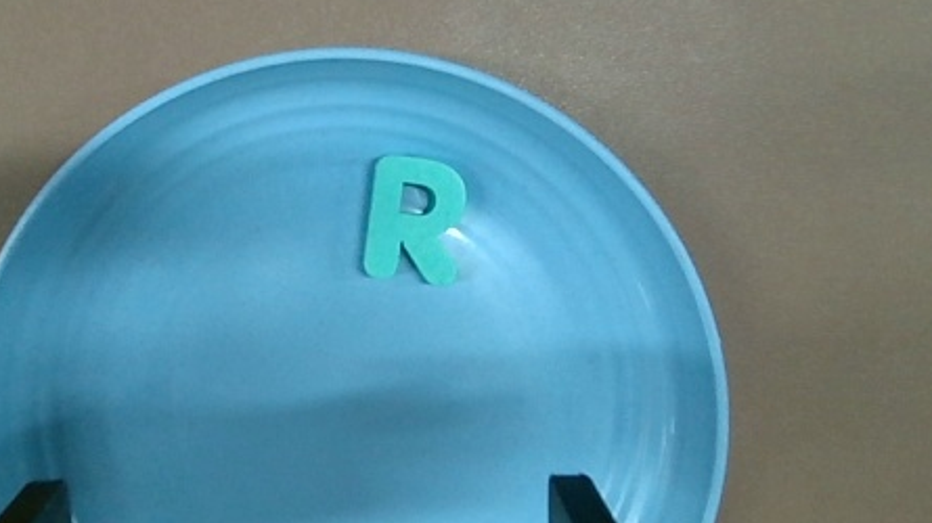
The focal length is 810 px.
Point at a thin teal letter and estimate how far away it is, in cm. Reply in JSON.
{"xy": [394, 231], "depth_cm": 21.5}
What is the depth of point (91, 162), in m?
0.20
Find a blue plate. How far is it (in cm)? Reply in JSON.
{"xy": [306, 436], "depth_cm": 22.7}
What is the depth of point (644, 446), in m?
0.22
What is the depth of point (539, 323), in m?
0.23
